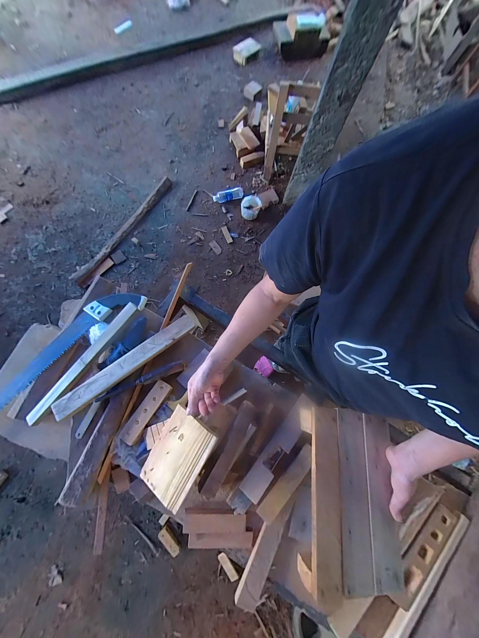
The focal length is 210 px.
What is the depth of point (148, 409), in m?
0.55
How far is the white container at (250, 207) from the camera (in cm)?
143.2
